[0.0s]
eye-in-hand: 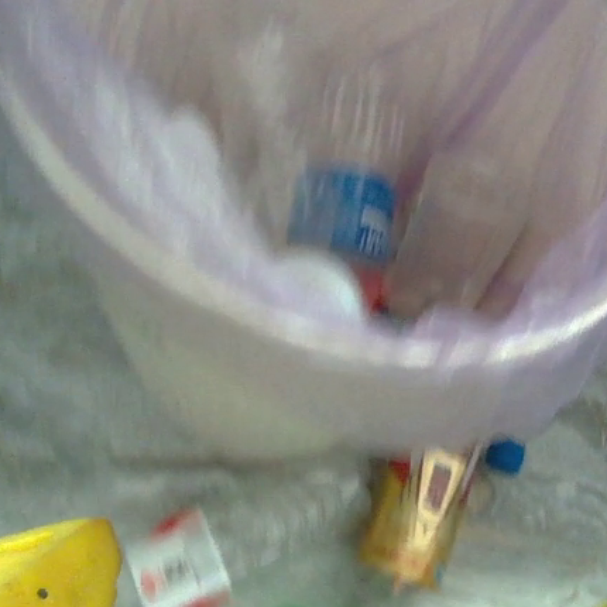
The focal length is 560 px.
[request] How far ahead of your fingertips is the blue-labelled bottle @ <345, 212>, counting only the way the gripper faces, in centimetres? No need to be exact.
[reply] 24 cm
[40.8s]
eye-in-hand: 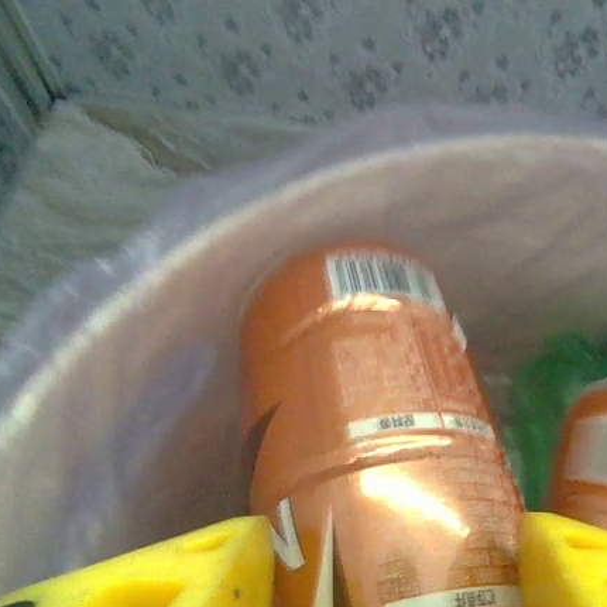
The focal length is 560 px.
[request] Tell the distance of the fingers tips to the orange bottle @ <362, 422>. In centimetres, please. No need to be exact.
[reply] 2 cm
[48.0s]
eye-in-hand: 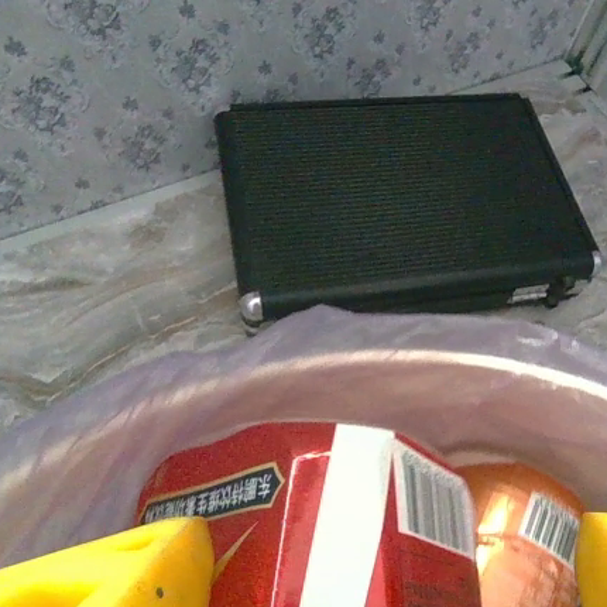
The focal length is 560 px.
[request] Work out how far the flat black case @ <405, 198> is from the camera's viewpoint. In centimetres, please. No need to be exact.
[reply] 45 cm
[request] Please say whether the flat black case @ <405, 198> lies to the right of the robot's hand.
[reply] Yes
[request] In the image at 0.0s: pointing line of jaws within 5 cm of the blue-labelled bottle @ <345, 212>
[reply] Yes
